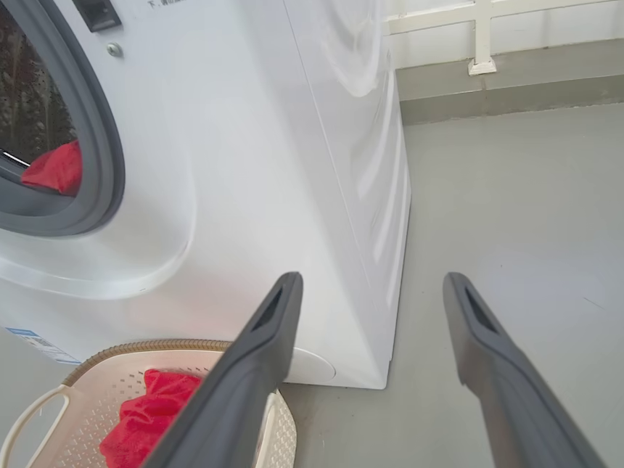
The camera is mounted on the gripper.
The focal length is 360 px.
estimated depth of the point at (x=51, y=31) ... 24.2 cm.
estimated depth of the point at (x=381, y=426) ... 44.1 cm.
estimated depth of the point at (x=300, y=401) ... 49.9 cm.
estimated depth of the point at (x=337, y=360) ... 41.4 cm.
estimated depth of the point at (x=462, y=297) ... 9.1 cm.
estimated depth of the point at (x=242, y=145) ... 24.1 cm.
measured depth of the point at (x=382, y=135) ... 48.0 cm.
